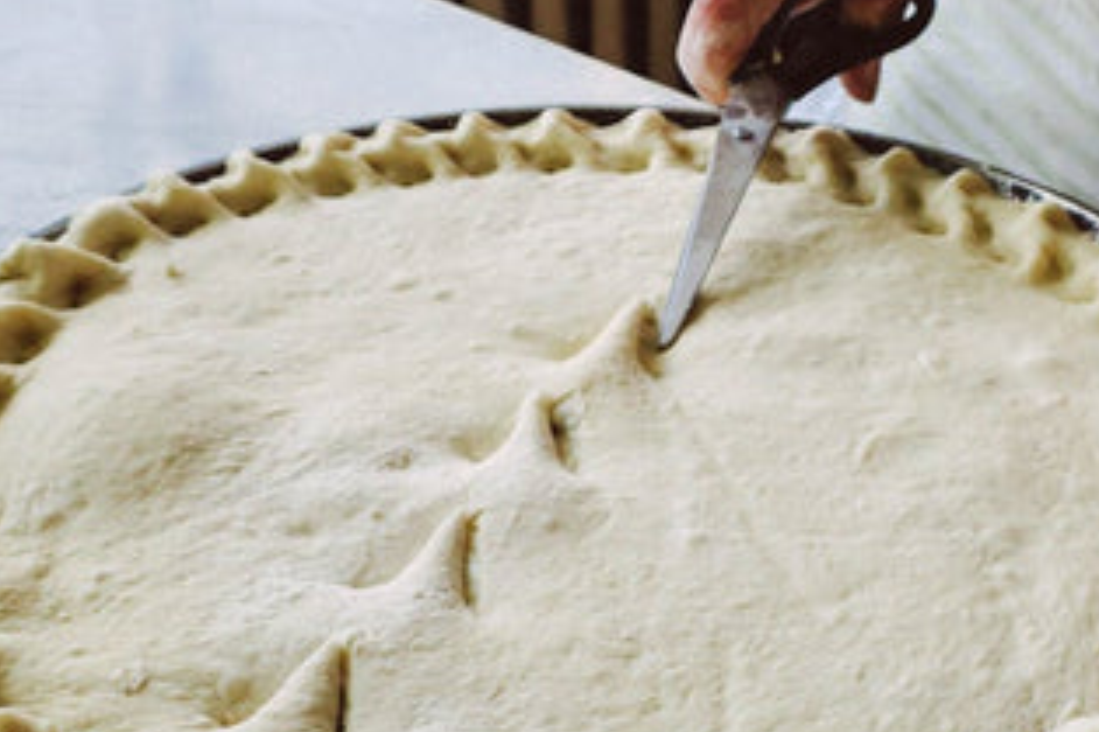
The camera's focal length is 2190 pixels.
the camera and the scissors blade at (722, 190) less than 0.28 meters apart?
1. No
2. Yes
1
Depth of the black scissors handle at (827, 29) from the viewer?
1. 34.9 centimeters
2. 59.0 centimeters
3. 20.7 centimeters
2
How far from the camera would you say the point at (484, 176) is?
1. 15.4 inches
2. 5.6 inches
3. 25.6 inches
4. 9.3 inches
3
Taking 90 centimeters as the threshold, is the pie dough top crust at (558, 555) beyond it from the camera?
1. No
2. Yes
1
